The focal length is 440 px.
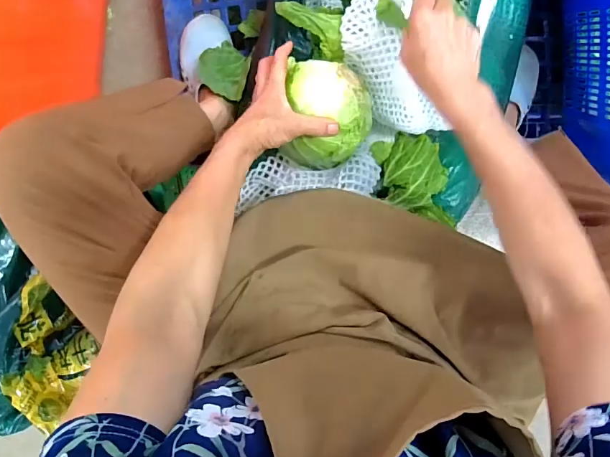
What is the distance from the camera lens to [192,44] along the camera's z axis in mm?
655

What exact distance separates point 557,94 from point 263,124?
2.095ft

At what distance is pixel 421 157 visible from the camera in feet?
2.035

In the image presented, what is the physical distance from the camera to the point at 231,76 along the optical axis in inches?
25.85

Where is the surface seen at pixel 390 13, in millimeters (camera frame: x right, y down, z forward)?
(111, -264, 497)

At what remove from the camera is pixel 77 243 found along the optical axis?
0.360 metres

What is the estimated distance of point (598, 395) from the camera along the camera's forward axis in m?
0.238

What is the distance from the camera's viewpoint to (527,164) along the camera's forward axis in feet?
1.088

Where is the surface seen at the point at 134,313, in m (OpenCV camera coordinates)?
(-0.126, 0.065, 0.309)

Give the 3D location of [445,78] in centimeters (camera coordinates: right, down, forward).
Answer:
(12.8, -13.3, 36.9)

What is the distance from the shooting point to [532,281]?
33.3cm

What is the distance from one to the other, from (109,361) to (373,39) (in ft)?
1.503

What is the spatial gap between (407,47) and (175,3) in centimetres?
49.0

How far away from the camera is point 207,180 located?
41.3 cm

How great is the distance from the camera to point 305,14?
51.7cm

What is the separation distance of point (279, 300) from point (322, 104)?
229 millimetres

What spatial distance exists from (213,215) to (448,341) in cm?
26.5
